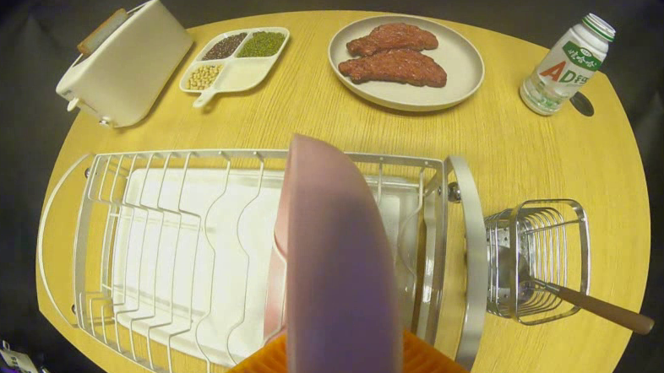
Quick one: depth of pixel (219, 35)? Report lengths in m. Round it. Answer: 0.39
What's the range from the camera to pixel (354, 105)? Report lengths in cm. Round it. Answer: 32
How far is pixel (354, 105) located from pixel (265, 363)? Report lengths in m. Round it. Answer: 0.30
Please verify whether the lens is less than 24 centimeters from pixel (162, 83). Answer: no
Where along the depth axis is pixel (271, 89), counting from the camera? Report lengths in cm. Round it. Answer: 35
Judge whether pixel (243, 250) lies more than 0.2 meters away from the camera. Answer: yes
